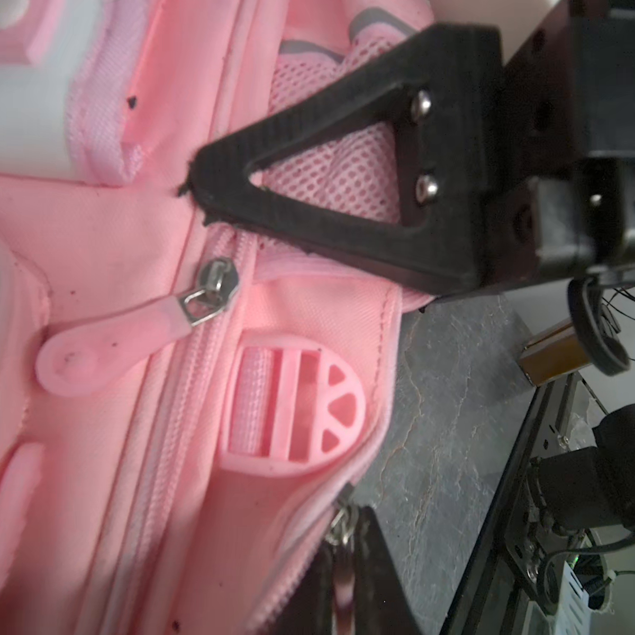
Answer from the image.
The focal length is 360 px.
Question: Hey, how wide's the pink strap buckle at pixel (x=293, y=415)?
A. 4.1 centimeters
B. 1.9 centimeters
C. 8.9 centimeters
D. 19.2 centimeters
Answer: A

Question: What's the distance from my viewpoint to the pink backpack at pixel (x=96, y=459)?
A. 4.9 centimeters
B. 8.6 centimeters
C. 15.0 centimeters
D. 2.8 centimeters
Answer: B

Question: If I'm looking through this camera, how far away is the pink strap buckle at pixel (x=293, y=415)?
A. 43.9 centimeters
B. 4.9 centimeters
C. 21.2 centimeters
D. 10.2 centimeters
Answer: D

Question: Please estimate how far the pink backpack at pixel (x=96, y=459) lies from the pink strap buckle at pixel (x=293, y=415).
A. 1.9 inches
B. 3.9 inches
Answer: A

